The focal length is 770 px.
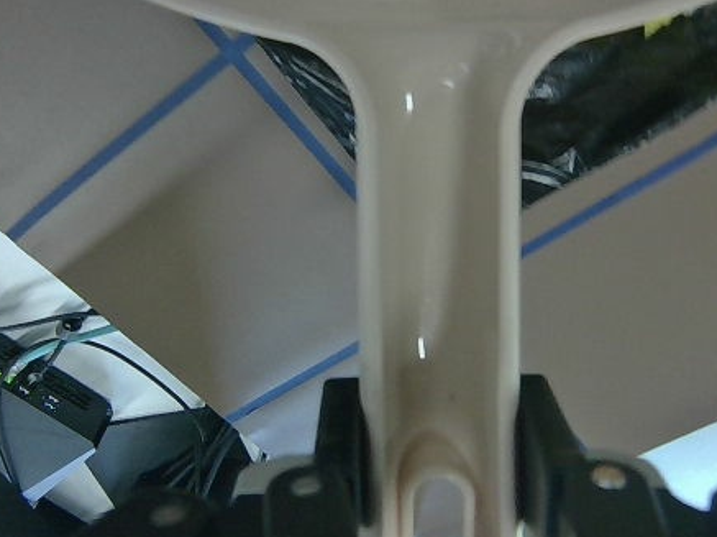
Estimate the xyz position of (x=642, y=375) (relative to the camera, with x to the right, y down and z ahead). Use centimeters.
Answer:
(23.2, 8.7, 62.4)

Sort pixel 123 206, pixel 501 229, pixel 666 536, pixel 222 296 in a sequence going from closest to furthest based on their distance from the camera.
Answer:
pixel 666 536 < pixel 501 229 < pixel 123 206 < pixel 222 296

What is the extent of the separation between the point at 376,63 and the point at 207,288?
47.8 cm

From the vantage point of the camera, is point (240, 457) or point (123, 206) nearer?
point (123, 206)

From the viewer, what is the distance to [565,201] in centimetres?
53.9

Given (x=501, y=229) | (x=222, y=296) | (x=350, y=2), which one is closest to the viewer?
(x=501, y=229)

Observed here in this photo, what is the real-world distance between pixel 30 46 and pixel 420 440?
1.483ft

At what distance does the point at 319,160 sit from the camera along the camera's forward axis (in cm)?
53.3

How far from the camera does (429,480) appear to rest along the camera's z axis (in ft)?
0.50

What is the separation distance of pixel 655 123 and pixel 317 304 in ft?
0.95

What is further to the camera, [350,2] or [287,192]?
[287,192]

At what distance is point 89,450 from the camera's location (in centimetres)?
76.2

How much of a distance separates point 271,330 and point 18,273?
25.4cm

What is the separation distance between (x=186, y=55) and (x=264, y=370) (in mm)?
274

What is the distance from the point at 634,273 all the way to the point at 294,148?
26.8cm

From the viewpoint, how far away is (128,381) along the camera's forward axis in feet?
2.51

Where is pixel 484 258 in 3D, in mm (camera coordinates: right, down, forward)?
(24, -2, 146)

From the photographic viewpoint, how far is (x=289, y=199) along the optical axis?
55.2 cm

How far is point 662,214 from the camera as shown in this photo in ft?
1.77

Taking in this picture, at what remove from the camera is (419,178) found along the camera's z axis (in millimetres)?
146

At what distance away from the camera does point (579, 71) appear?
16.62 inches

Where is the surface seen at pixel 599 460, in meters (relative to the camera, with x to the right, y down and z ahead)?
(0.037, 0.029, 0.117)

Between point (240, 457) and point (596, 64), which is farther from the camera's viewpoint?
point (240, 457)
